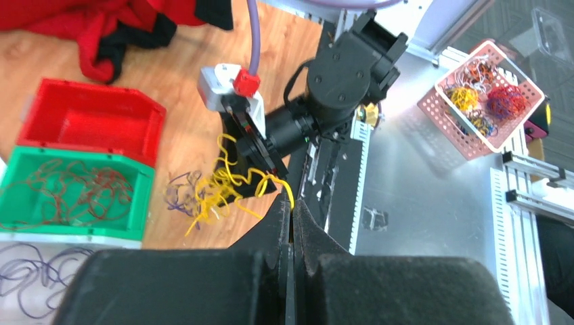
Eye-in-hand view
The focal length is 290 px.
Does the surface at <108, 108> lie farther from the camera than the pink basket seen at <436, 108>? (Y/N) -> N
